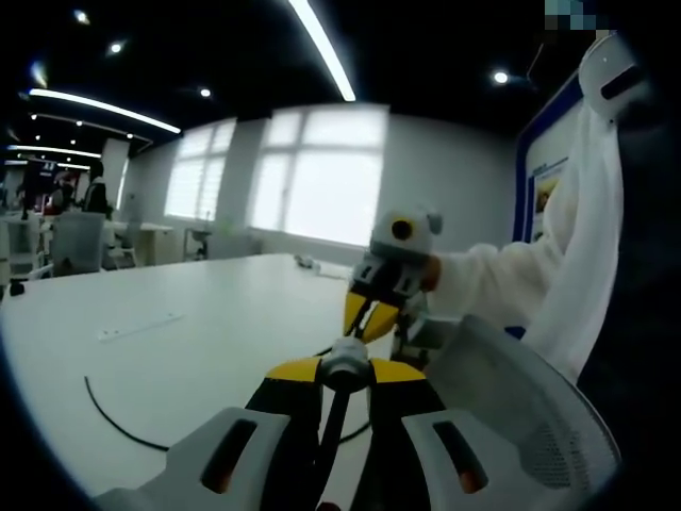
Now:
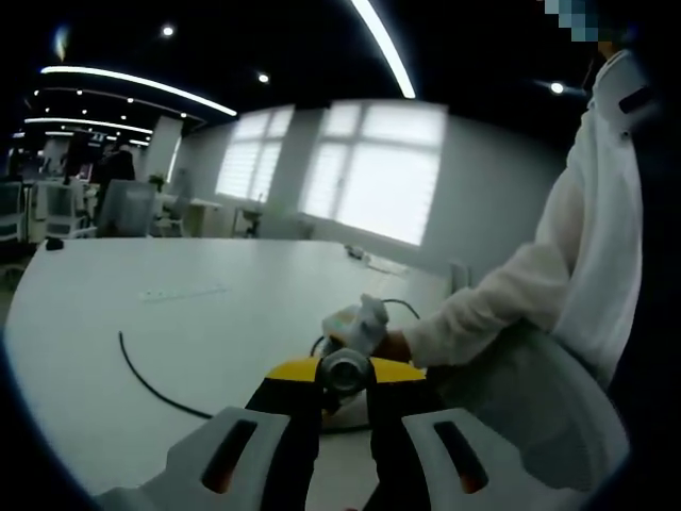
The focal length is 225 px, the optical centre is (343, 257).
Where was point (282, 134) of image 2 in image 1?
[225, 149]
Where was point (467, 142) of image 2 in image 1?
[409, 139]
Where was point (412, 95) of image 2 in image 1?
[352, 97]
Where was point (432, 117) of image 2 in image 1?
[373, 118]
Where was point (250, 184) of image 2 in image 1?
[197, 203]
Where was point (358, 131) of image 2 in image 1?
[299, 138]
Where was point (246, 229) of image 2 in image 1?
[197, 250]
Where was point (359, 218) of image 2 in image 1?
[307, 226]
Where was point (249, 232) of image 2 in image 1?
[200, 253]
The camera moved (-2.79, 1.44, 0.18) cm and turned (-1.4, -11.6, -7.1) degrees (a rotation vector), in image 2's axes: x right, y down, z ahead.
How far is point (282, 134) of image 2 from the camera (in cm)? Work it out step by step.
In image 1: (225, 149)
Lens distortion: too large to triangulate
Depth by eye ≈ 310.5 cm
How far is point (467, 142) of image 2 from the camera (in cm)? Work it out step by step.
In image 1: (409, 139)
Lens distortion: too large to triangulate
Depth by eye ≈ 199.0 cm
